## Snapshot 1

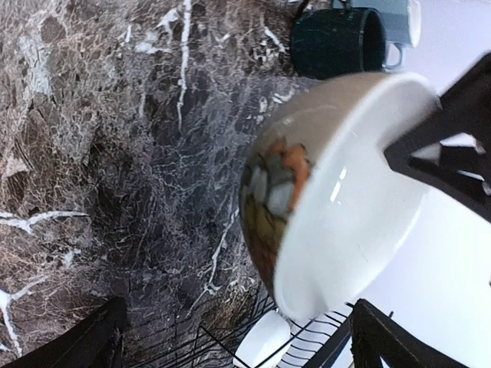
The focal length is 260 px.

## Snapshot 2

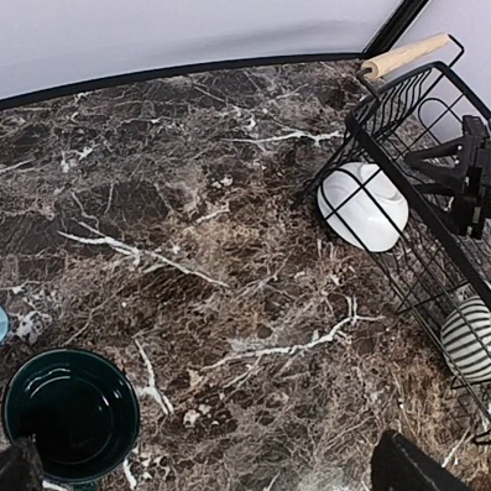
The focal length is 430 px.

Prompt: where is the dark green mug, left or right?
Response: left

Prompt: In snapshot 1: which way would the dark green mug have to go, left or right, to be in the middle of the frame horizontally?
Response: left

